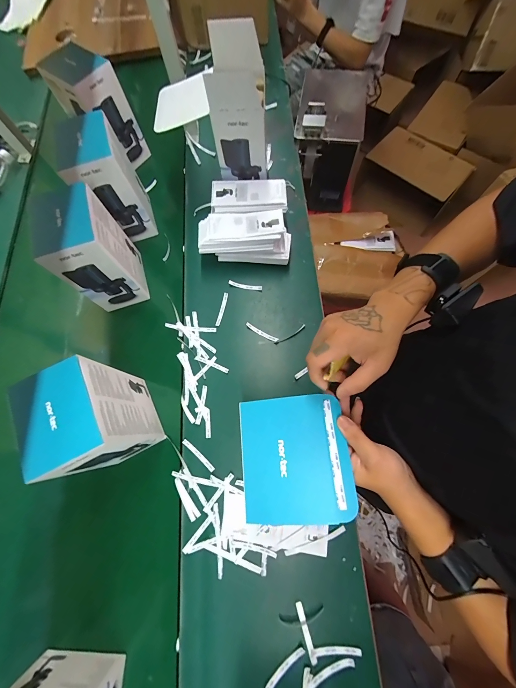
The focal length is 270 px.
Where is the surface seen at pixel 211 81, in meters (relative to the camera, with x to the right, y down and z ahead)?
(-0.088, -0.494, 0.502)

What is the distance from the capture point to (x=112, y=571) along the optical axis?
0.655 meters

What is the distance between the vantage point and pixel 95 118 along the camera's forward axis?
0.569 meters

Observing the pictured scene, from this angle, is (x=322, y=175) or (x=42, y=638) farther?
(x=322, y=175)

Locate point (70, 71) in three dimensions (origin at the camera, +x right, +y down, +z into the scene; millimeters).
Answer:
(-432, -629, 615)

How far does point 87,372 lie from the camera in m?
0.422

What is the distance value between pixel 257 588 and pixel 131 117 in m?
1.170

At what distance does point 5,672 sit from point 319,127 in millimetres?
1524

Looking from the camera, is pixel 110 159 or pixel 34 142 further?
pixel 34 142

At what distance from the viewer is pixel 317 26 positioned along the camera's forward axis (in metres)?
0.913

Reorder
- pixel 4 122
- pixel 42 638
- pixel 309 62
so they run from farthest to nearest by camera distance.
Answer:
1. pixel 309 62
2. pixel 4 122
3. pixel 42 638

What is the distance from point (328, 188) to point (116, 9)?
1.080 meters

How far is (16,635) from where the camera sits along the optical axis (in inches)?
22.16

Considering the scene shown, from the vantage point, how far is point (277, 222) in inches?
25.73

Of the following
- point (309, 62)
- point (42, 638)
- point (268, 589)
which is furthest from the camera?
point (309, 62)

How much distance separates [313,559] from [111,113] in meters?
1.135

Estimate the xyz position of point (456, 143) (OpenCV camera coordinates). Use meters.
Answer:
(1.053, -1.066, 1.416)

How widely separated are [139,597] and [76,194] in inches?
36.22

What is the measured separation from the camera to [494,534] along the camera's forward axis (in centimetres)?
24.4

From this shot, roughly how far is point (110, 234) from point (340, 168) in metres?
0.792

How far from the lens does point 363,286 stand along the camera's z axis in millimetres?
885

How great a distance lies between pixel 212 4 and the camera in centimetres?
88.1

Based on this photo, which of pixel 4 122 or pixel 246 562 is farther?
pixel 4 122
